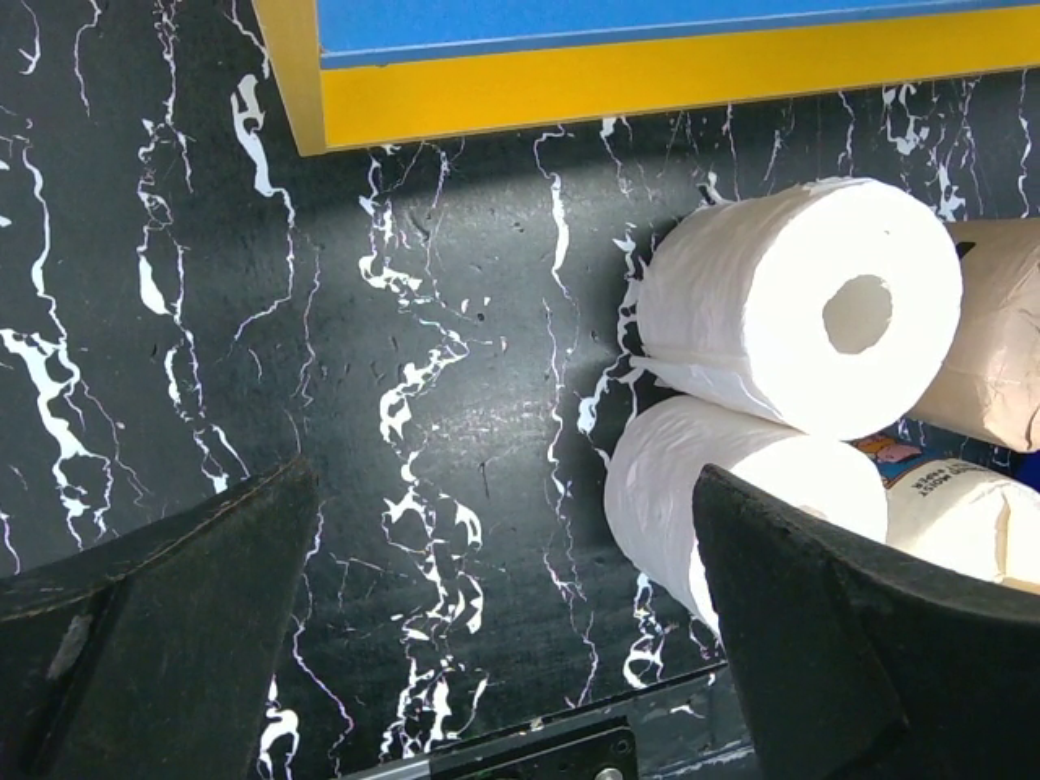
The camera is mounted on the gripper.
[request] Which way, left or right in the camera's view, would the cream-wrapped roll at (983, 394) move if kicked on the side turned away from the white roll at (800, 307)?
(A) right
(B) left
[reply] (B)
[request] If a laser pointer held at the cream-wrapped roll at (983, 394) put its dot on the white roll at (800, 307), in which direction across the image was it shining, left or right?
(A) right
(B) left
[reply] (B)
